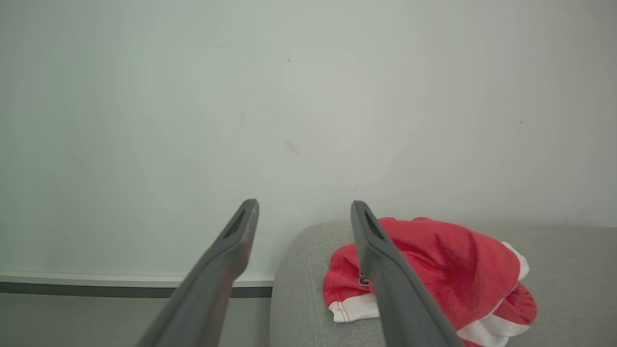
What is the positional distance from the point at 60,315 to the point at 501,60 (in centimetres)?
113.9

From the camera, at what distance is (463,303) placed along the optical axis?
0.199 meters

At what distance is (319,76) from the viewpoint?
1.451ft

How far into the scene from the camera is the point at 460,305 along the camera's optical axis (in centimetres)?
20.0

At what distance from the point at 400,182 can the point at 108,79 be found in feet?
2.048

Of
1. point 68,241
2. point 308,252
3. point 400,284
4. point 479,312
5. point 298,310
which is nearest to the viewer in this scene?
point 400,284

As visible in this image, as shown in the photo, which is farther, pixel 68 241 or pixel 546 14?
pixel 68 241

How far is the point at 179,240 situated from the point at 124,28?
431mm

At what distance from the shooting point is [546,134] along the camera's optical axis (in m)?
0.547

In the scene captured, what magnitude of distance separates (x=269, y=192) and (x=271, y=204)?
3.3 centimetres

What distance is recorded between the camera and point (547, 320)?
24.0 cm

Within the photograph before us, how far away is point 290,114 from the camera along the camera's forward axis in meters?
0.467

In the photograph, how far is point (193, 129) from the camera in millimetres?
454

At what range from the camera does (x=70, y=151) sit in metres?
0.437

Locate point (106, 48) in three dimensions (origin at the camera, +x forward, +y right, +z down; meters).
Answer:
(0.378, -0.340, -0.246)

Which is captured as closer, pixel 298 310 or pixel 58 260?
pixel 298 310

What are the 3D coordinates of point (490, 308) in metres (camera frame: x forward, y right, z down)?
(0.184, 0.150, 0.094)

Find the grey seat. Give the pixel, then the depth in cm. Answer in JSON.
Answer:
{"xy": [304, 289], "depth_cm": 31.3}
